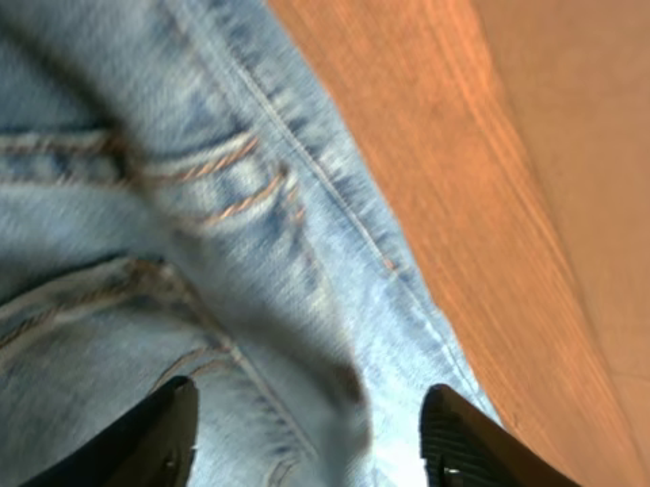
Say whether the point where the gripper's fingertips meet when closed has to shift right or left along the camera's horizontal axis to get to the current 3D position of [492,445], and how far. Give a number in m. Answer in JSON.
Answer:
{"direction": "right", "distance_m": 0.029}

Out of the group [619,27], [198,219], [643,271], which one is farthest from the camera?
[643,271]

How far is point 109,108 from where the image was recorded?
5.95 inches

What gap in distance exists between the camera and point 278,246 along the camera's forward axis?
196mm

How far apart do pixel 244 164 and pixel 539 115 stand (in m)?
0.241

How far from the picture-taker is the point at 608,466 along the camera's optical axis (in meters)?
0.570

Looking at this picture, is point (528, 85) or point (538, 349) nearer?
point (528, 85)

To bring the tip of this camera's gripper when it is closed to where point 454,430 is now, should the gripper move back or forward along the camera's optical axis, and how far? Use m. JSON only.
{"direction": "back", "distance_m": 0.019}

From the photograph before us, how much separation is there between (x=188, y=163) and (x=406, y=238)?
13.6 cm

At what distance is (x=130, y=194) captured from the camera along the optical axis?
0.525ft

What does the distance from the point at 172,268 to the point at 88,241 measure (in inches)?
1.26

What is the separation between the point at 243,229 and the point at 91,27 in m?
0.089

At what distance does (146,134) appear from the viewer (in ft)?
0.522

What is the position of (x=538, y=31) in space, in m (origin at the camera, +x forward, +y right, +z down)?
(0.274, 0.132, -0.131)

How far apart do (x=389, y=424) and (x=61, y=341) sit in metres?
0.184

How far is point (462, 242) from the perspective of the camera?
0.975 ft

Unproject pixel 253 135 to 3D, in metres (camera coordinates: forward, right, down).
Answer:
(0.185, -0.030, -0.045)

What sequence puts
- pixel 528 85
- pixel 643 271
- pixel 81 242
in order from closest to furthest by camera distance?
1. pixel 81 242
2. pixel 528 85
3. pixel 643 271

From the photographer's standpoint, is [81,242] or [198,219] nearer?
[81,242]

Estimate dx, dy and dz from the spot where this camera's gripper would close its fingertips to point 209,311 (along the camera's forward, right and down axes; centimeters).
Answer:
(8.7, -4.5, -0.5)

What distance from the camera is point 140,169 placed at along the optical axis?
0.160 m

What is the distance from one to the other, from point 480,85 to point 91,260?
260mm

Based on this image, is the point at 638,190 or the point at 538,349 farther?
the point at 538,349

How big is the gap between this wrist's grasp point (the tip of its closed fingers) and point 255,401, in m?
0.115

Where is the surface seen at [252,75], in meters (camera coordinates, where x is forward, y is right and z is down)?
(0.182, -0.030, -0.070)

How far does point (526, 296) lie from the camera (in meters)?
0.369

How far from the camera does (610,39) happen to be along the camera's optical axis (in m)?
0.256
